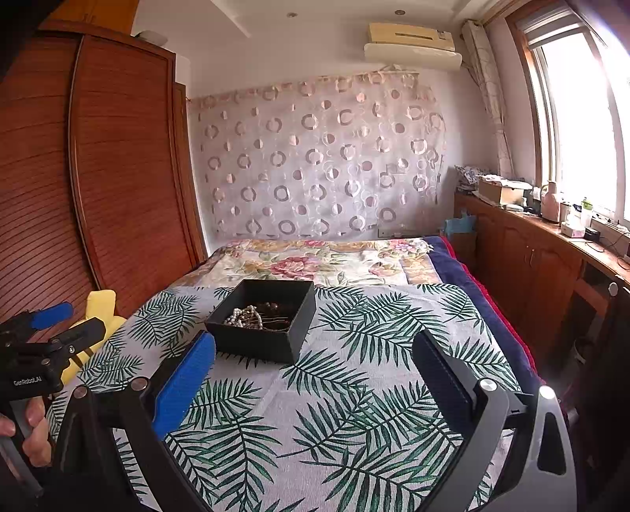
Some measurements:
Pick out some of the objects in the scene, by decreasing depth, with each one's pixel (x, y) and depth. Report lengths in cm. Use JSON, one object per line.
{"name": "white patterned curtain", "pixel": [355, 156], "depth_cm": 194.4}
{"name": "cardboard box", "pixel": [499, 194], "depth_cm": 125.1}
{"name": "pearl bracelet", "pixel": [248, 317], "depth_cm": 36.6}
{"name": "black box", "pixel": [279, 347], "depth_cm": 29.0}

